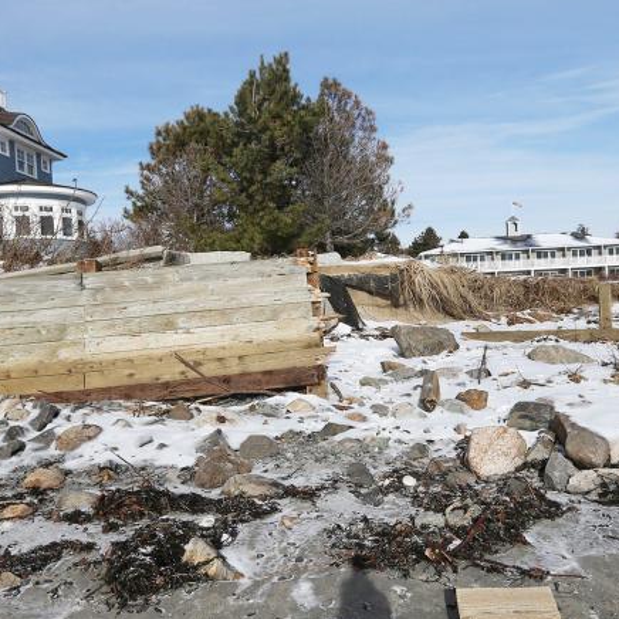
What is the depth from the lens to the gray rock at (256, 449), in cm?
529.3
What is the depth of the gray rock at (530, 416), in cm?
550.8
